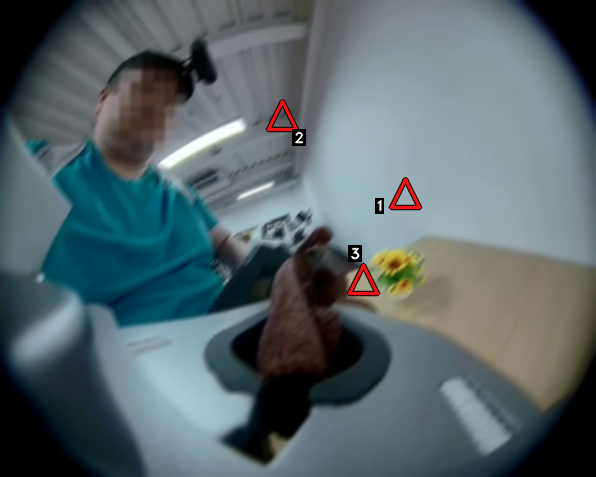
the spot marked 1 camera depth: 811 mm.
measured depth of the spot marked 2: 1989 mm.
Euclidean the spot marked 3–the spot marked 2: 2725 mm.
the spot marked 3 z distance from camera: 599 mm.
